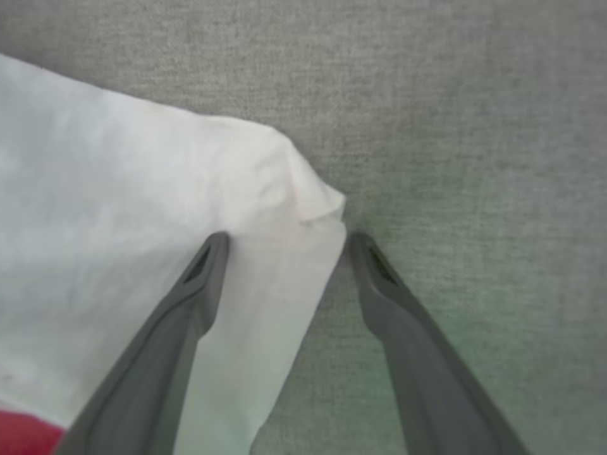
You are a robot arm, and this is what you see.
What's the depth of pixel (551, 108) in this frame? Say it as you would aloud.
three inches

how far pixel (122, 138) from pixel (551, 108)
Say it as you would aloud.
five inches

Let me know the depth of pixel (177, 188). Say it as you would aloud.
four inches

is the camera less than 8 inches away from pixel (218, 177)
yes

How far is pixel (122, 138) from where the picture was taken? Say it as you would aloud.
four inches

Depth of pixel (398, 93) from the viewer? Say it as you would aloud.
three inches

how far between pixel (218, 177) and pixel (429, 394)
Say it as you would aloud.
three inches

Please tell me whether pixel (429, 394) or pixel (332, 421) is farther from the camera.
pixel (332, 421)

